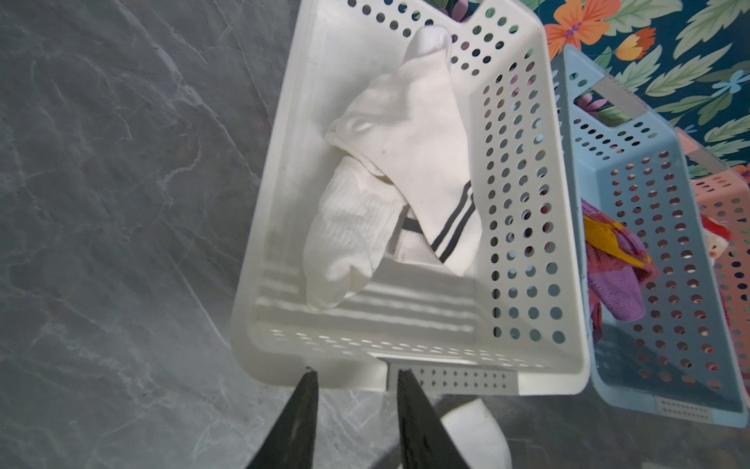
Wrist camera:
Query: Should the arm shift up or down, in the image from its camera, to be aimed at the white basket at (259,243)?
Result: Up
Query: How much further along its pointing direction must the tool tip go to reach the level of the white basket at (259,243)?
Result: 28 mm
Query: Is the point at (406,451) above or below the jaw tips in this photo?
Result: Below
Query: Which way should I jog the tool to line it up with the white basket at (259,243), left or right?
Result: Left
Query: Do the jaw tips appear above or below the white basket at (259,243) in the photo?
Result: Below
